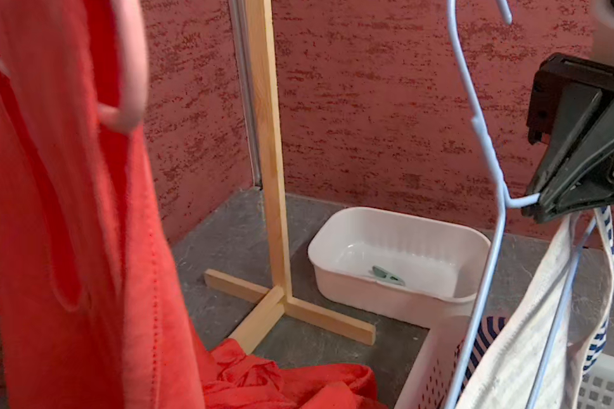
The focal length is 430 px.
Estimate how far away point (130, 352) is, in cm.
11.7
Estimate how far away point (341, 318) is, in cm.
55.1
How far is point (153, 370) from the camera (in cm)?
12.3
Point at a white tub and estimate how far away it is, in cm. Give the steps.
Pixel: (432, 252)
Opposite edges: (312, 240), (477, 286)
Apparent size = sqrt((477 - 312)**2 + (286 - 240)**2) = 171 px
Actual size ~ 24.8 cm
Depth = focal length * actual size / apparent size = 430 * 24.8 / 171 = 62.4 cm
